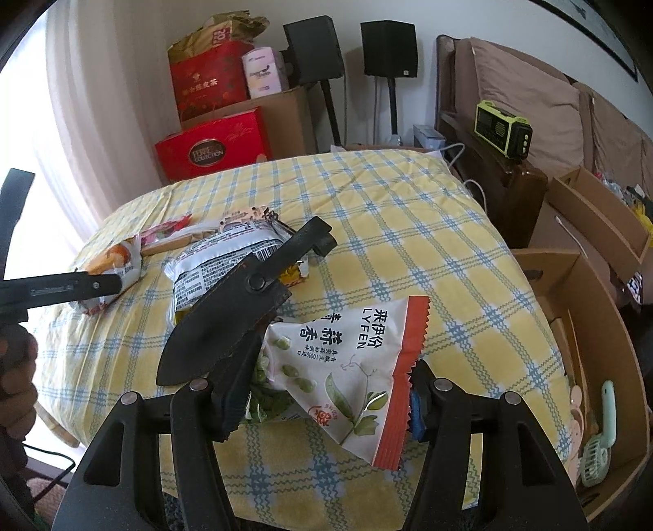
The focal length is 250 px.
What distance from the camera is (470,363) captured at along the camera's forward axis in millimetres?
107

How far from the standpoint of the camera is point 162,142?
541mm

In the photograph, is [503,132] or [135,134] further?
[135,134]

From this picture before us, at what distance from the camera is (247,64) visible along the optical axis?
1.694 feet

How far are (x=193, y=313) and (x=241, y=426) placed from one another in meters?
0.068

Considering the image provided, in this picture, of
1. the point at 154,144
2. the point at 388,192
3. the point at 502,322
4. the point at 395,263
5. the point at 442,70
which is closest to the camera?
the point at 502,322

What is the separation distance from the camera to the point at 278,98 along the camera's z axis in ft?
1.839

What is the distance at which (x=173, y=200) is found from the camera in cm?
31.9

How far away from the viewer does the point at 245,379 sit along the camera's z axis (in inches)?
3.33

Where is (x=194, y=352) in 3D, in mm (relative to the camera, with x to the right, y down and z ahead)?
(-71, 46, 124)

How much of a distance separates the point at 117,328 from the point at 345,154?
34.4 centimetres

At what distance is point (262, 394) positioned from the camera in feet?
0.310

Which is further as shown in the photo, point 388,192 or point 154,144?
point 154,144

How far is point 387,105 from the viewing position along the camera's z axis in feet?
2.710

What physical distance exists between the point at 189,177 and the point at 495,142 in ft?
2.575

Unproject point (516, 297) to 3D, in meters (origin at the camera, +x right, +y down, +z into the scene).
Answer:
(0.129, 0.018, 0.128)

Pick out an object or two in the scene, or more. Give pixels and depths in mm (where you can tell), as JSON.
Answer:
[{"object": "green hand fan", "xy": [600, 445]}, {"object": "cake packet", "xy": [118, 257], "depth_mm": 185}, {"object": "white green-pea packet", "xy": [346, 360], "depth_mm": 93}, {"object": "black sheath", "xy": [245, 311], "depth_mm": 134}]

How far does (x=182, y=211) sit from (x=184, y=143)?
0.427m
